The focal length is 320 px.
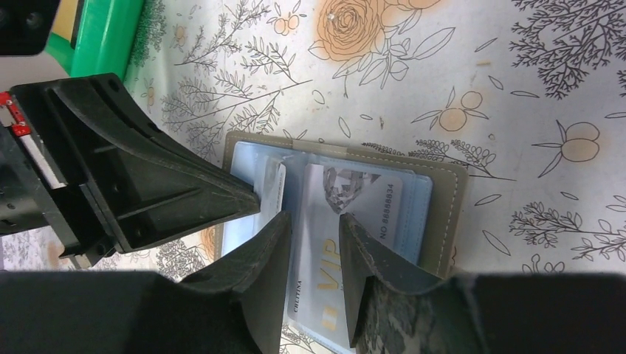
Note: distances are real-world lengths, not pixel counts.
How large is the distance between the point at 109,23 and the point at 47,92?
0.129 m

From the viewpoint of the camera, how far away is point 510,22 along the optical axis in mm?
130

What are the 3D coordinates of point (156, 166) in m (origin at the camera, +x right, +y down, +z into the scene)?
(-0.091, -0.008, 0.181)

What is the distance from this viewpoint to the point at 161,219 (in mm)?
193

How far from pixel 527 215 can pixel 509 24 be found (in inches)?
3.11

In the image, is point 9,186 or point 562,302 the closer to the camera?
point 562,302

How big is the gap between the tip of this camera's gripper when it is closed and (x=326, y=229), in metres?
0.029

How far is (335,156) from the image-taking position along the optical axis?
0.585 feet

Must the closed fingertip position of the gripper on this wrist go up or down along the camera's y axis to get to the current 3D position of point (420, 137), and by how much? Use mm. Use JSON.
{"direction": "up", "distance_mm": 39}

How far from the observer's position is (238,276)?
75 millimetres

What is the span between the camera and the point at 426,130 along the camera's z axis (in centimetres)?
15.1

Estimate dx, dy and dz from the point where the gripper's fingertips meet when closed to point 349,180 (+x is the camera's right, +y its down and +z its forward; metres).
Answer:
(0.018, -0.018, 0.017)

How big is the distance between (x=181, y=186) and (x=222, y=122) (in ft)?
0.210

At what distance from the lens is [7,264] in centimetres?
56.8

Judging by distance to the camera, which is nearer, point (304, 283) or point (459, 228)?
point (459, 228)

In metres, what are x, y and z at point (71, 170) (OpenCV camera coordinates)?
(-0.125, -0.005, 0.162)

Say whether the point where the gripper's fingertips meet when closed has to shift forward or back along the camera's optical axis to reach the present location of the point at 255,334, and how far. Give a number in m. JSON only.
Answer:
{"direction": "back", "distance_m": 0.080}

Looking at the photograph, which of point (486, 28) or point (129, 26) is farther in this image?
point (129, 26)

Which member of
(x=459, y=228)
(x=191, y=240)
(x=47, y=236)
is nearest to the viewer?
(x=459, y=228)

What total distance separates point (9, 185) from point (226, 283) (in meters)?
0.176

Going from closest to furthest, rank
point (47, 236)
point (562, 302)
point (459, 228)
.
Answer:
point (562, 302)
point (459, 228)
point (47, 236)

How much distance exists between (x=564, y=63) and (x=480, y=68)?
0.029m

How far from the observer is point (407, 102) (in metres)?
0.155

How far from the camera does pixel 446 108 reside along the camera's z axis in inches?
5.72

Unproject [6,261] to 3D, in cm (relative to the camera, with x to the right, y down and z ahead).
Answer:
(-55.9, 14.6, 57.1)

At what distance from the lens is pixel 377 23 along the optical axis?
16.1cm

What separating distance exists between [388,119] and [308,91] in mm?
53
